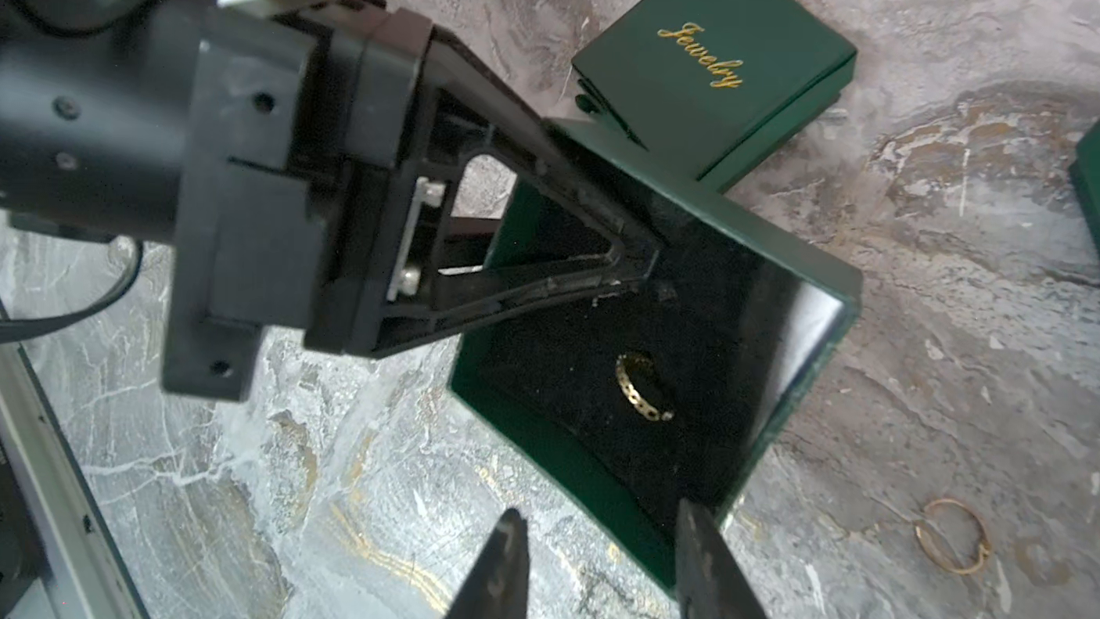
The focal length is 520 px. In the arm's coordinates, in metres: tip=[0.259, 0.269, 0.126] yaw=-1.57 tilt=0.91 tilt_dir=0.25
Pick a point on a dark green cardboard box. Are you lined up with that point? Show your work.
Dark green cardboard box: at (713, 71)
Spot straight below the gripper: (669, 521)
Gap right in the picture ≈ 0.019 m
Gap up in the picture ≈ 0.153 m
Picture right, in the arm's axes = (cos(yaw), sin(yaw)) = (cos(-1.57), sin(-1.57)) = (0.001, -1.000)
Picture up, in the arm's axes = (-sin(yaw), cos(yaw)) = (1.000, 0.001)
Move = gap right × picture right + gap up × picture up = 0.019 × (0.001, -1.000) + 0.153 × (1.000, 0.001) = (0.153, -0.019) m
Target = tip + move = (0.259, 0.269) + (0.153, -0.019) = (0.412, 0.250) m
Length of the move = √(0.153² + (-0.019)²) = 0.154 m
Lined up (within 0.02 m)? 0.154 ≥ 0.02, so no
